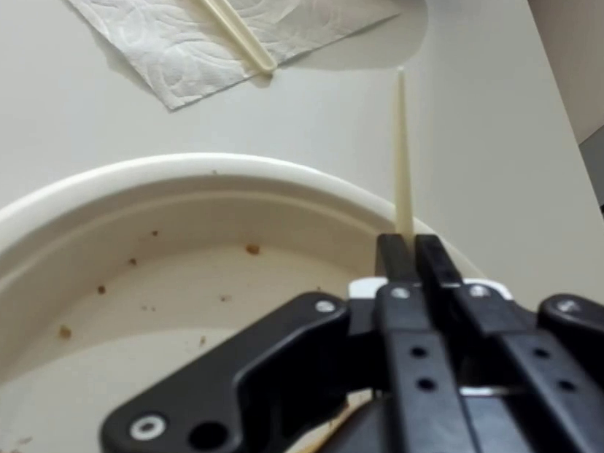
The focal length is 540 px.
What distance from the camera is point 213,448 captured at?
0.088 m

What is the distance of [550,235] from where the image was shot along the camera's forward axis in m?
0.267

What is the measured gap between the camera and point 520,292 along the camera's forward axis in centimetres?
23.7

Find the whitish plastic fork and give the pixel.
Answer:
(403,162)

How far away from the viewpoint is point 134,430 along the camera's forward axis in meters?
0.085

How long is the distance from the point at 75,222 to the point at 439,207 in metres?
0.159

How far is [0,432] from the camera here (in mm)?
140

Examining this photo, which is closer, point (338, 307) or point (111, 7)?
point (338, 307)

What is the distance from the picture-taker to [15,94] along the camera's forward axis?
7.79 inches

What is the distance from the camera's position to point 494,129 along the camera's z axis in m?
0.300

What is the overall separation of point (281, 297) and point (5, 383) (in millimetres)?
87

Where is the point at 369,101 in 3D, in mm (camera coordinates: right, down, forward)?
(35, -64, 273)

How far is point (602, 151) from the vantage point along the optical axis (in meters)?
0.813

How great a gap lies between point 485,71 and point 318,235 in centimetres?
19.9

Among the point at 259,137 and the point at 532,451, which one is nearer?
the point at 532,451

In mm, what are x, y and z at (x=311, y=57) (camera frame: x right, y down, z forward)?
(5, -87, 275)

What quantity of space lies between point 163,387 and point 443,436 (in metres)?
0.048

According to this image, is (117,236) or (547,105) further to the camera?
(547,105)
